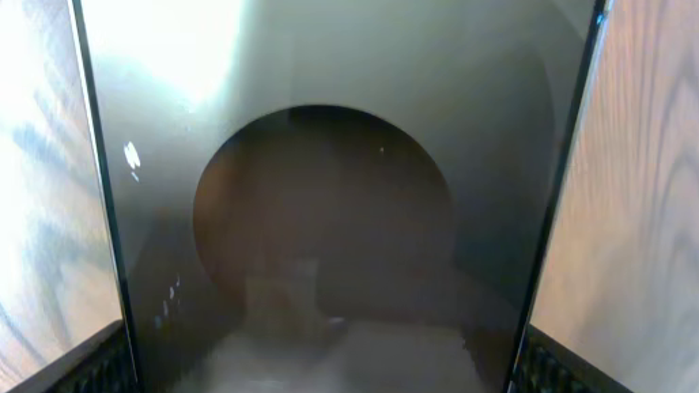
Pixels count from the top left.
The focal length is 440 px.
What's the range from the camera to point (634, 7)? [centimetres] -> 33.0
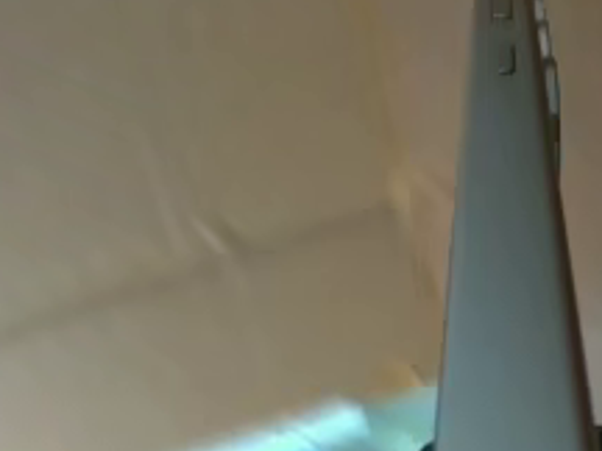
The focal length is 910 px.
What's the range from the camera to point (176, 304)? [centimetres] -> 88.7
